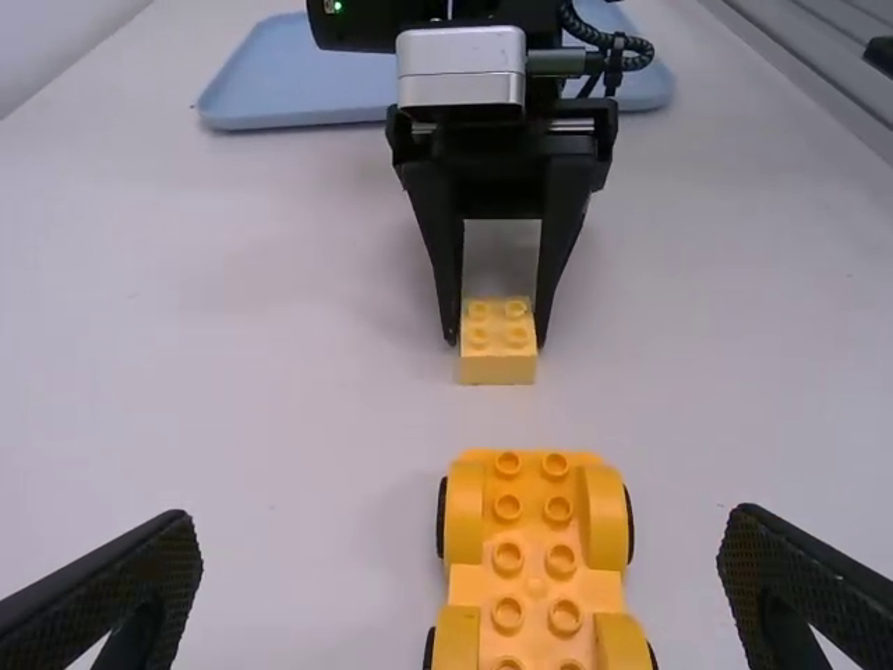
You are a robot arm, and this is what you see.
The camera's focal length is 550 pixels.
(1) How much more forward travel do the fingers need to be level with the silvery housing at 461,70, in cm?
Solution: I'd say 12.2 centimetres.
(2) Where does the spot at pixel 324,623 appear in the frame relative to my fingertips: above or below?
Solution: The spot at pixel 324,623 appears below the fingertips in the frame.
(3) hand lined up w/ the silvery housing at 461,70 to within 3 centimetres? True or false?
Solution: false
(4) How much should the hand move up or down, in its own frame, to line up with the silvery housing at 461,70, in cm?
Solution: Shift 7.4 centimetres up.
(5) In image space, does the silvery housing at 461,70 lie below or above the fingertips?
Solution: In the camera image, the silvery housing at 461,70 is above the fingertips.
